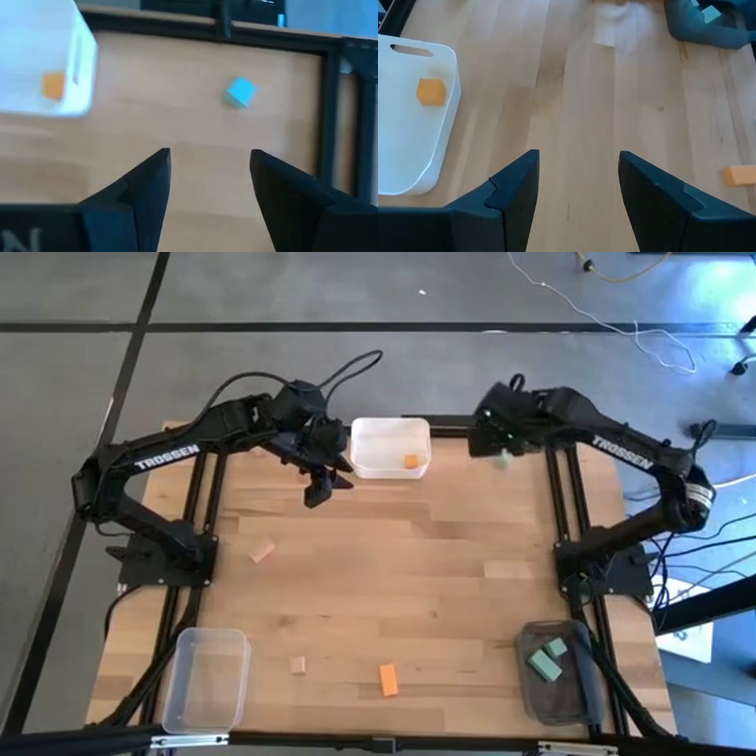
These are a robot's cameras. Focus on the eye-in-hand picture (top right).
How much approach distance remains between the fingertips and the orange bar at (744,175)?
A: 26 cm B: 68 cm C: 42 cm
A
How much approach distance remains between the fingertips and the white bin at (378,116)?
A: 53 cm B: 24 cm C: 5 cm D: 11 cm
B
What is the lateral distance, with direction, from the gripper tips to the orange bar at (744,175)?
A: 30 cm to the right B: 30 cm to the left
A
